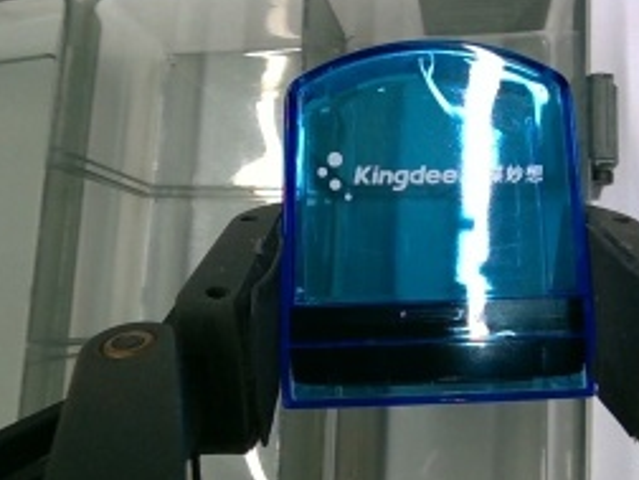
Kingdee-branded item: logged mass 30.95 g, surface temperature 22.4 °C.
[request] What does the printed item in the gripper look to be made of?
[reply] It looks like glossy, see-through blue plastic.
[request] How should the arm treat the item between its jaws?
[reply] Grip it lightly by its sides, since the glossy surface could slip or scratch.
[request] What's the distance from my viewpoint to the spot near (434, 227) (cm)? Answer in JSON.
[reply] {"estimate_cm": 8.2}
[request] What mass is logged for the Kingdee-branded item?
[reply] 30.95 g
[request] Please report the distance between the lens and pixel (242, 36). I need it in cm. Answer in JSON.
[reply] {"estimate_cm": 17.4}
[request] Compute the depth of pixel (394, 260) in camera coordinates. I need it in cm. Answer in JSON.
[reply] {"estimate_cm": 8.2}
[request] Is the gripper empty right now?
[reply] No, it's holding something.
